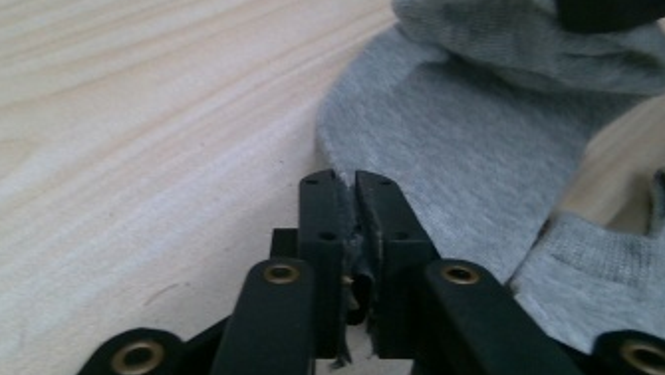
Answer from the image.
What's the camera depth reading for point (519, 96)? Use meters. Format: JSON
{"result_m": 0.147}

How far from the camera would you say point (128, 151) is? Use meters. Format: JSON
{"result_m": 0.123}

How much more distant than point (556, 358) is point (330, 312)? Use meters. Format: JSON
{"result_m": 0.022}

